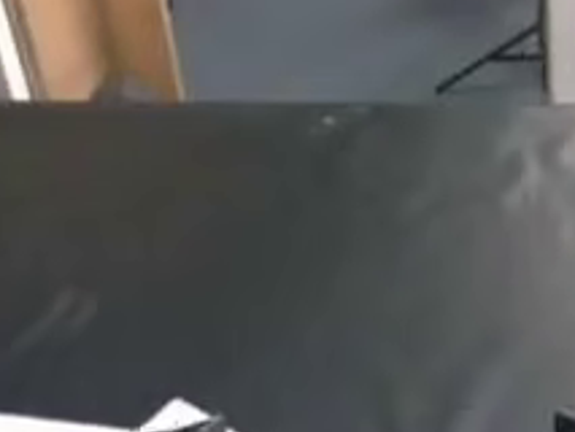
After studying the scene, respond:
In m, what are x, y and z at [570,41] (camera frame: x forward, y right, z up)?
(1.223, 0.400, 0.244)

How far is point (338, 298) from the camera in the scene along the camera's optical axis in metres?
0.426

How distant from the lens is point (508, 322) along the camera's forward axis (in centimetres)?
39.1

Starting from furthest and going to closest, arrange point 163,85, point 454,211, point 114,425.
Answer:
point 163,85, point 454,211, point 114,425

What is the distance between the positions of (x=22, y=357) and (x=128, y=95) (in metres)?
2.272

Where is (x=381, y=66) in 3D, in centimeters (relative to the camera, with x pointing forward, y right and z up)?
(273.0, 29.7, 46.0)

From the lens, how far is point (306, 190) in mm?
516

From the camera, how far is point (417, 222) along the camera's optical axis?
47.1cm

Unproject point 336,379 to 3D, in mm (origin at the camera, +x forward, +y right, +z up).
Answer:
(378, 22, -70)

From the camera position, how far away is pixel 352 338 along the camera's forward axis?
399 millimetres

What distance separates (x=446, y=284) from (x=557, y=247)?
62 millimetres

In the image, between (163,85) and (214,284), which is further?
(163,85)

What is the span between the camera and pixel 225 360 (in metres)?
0.400

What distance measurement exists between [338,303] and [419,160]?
140mm

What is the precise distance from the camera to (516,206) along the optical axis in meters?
0.469

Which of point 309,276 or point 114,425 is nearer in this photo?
point 114,425

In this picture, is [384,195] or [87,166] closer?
[384,195]

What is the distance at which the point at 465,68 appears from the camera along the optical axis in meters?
2.603

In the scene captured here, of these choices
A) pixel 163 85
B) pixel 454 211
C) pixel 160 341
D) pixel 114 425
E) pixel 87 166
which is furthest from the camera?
pixel 163 85

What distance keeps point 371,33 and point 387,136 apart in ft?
8.151

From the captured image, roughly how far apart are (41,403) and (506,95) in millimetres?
2150

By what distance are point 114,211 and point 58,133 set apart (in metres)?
0.130

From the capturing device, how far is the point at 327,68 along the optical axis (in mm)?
2768
